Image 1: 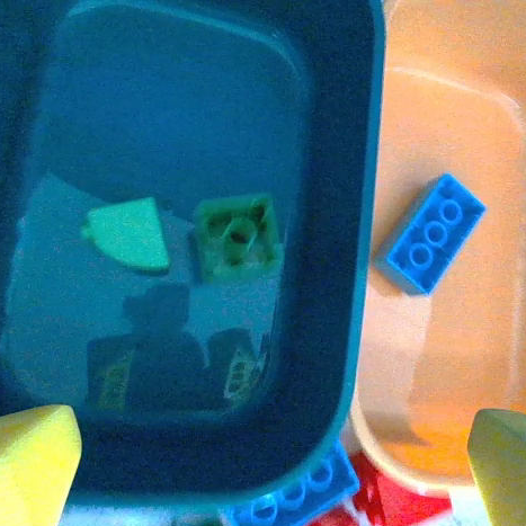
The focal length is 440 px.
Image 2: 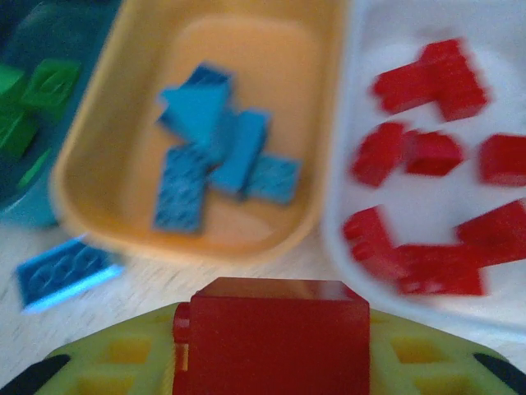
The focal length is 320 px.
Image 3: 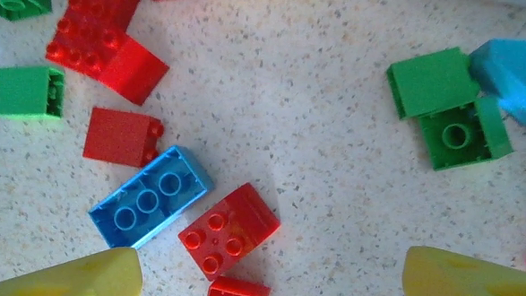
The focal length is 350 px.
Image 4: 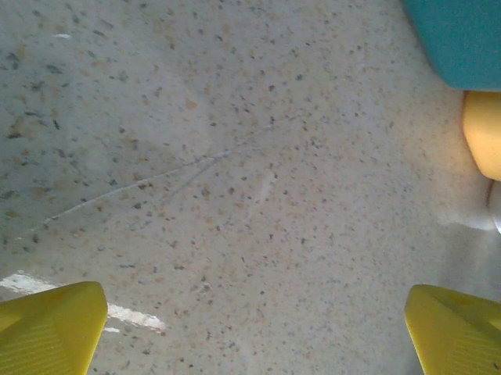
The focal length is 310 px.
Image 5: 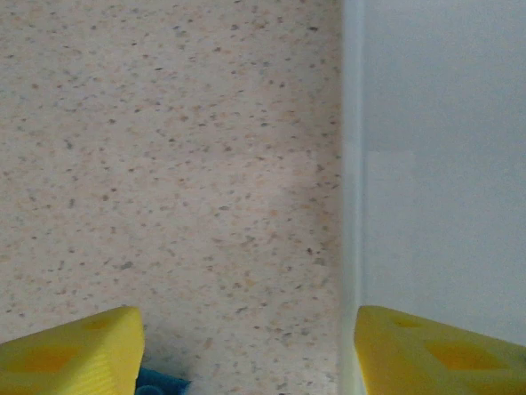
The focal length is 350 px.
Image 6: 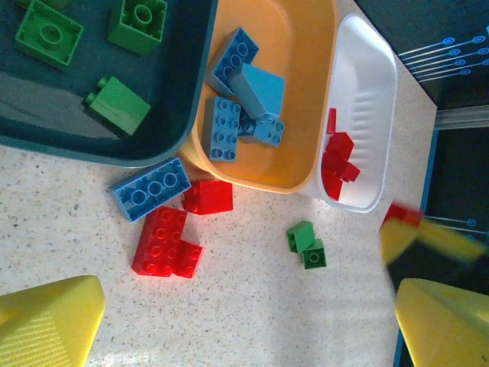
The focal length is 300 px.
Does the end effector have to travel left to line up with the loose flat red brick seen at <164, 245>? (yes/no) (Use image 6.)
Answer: yes
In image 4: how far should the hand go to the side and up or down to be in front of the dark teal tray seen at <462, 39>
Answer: Move the gripper 4.6 inches right and 2.7 inches up.
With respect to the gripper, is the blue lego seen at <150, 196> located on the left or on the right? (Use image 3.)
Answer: Left!
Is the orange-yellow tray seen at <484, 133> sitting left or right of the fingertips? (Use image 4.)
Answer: That's right.
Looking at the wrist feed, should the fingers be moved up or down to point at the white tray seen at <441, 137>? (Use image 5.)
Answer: Needs to go up.
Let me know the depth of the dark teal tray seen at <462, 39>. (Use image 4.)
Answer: It's roughly 6.8 inches from the lens.
